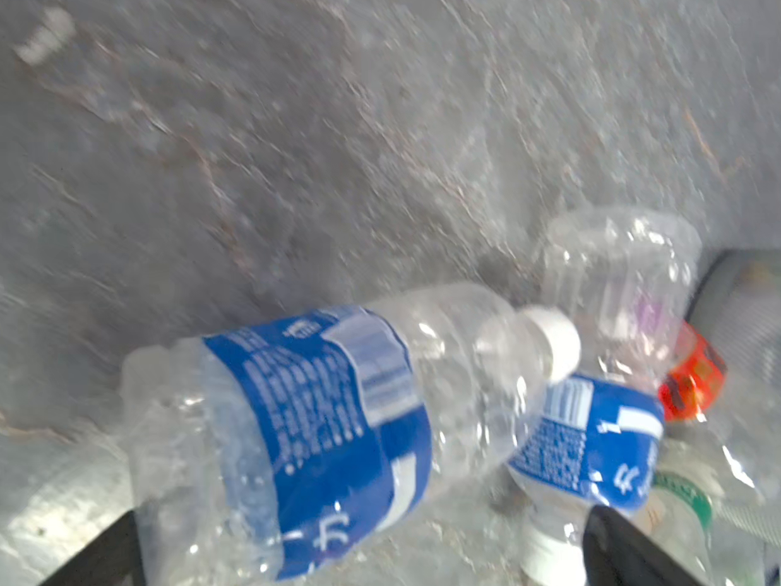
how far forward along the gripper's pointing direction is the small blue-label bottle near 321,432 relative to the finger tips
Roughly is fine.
approximately 1 centimetre
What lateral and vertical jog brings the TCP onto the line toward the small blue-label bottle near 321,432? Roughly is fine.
1 centimetre to the left / 2 centimetres up
